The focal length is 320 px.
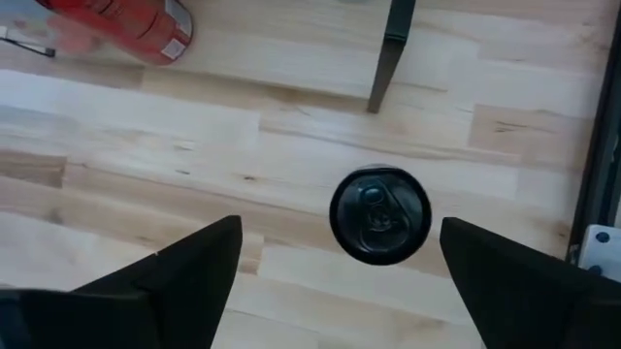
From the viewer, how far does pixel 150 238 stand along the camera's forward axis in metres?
0.36

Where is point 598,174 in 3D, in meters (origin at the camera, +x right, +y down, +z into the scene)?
(0.252, -0.002, 0.277)

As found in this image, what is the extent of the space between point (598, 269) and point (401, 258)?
22.9 centimetres

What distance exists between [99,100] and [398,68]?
0.35 metres

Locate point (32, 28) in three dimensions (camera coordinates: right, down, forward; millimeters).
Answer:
(-238, -125, 265)

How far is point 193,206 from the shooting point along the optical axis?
14.05 inches

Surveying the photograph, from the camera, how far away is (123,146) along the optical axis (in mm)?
369

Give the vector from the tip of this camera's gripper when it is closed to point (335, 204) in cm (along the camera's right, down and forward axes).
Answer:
(0.1, -0.3, 6.3)

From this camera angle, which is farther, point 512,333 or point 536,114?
point 536,114

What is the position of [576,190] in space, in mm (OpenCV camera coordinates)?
(253, 14, 301)

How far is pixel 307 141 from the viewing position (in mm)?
338

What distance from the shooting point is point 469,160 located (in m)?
0.32

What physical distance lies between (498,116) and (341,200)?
0.756 ft

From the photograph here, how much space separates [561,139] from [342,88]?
8.64 inches

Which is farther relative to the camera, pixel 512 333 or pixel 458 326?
pixel 458 326

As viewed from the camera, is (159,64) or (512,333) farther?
(159,64)

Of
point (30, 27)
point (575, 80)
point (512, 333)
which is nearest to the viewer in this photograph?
point (512, 333)

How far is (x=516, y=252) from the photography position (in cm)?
7.7

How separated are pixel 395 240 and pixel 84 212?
0.38 meters

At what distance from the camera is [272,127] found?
1.126ft

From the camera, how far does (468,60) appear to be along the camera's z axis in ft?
1.03

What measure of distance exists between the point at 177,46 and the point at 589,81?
0.39 m

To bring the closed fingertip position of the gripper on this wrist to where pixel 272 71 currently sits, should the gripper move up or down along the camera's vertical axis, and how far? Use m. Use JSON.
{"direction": "up", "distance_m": 0.117}

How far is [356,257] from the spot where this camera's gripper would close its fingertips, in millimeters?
69

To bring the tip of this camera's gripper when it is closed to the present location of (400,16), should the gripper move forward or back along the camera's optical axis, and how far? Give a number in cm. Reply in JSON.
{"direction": "forward", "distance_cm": 3.8}

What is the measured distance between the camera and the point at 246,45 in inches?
11.71

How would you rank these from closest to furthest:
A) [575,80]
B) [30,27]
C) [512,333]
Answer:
[512,333] → [30,27] → [575,80]
